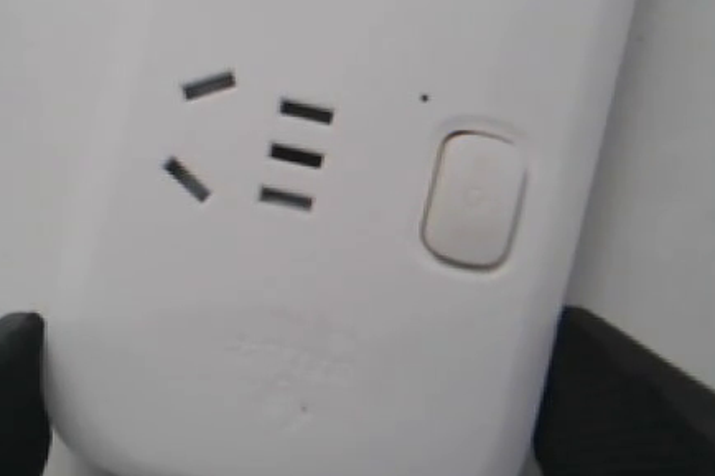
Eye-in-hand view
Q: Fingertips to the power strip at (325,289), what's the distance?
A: 2.1 centimeters
